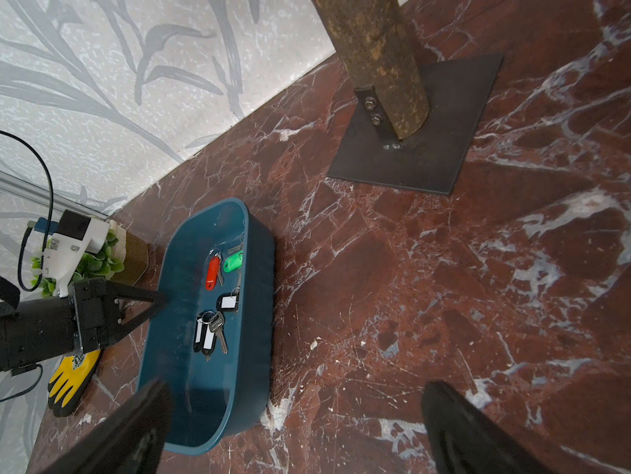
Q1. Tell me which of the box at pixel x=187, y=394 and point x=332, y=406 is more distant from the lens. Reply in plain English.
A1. Comparing how far the box at pixel x=187, y=394 and point x=332, y=406 are from the camera, the farther is the box at pixel x=187, y=394.

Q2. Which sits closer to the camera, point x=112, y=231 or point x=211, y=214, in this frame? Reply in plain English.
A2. Point x=112, y=231 and point x=211, y=214 differ in depth, and the closer of them is point x=211, y=214.

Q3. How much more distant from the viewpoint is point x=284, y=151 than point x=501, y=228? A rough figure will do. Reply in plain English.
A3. Relative to point x=501, y=228, point x=284, y=151 is further back by 18 cm.

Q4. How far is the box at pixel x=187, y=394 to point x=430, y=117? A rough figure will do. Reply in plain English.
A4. Point x=430, y=117 lies at a distance from the box at pixel x=187, y=394 of about 42 cm.

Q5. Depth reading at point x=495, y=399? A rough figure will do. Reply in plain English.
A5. The camera sees point x=495, y=399 at a depth of 19 cm.

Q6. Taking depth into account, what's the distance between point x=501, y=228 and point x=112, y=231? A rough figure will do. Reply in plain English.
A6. In the real scene, point x=501, y=228 and point x=112, y=231 are separated by 57 cm, point to point.

